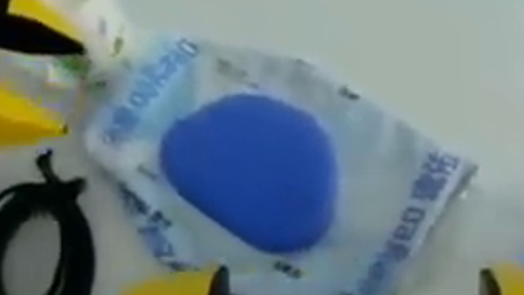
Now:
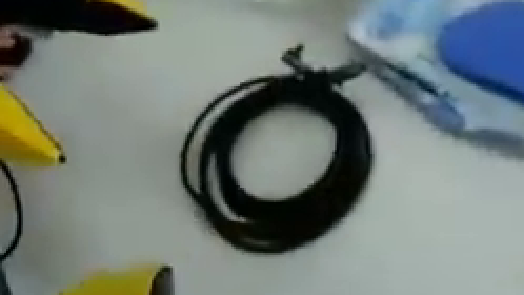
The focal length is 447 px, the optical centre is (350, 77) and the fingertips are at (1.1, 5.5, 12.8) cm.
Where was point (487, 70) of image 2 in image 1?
[198, 190]
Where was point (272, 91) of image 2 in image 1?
[25, 201]
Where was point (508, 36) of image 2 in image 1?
[229, 145]
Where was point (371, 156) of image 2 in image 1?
[92, 279]
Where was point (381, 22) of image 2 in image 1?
[115, 124]
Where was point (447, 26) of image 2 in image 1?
[171, 131]
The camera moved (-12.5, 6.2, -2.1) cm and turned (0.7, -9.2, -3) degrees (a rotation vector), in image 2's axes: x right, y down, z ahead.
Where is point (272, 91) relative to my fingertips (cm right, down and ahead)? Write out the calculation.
Match in image 1: (25, 201)
Lens distortion: too large to triangulate
Estimated depth ~ 27.4 cm
Right of the camera = (x - centre x) * depth / focal length = (272 - 350) * 27.4 / 447 = -4.8 cm
Down from the camera = (y - centre y) * depth / focal length = (91 - 77) * 27.4 / 447 = 0.9 cm
From the fingertips = (right, down, depth) - fingertips = (-4.8, 0.9, 27.4) - (1.1, 5.5, 12.8) = (-5.9, -4.6, 14.6) cm
Between the fingers? no
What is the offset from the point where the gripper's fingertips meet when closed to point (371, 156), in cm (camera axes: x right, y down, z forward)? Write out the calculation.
Match in image 1: (92, 279)
Lens distortion: too large to triangulate
Estimated depth ~ 23.6 cm
Right of the camera = (x - centre x) * depth / focal length = (371 - 350) * 23.6 / 447 = 1.1 cm
Down from the camera = (y - centre y) * depth / focal length = (156 - 77) * 23.6 / 447 = 4.2 cm
From the fingertips = (right, down, depth) - fingertips = (1.1, 4.2, 23.6) - (1.1, 5.5, 12.8) = (0.0, -1.3, 10.8) cm
Between the fingers? no
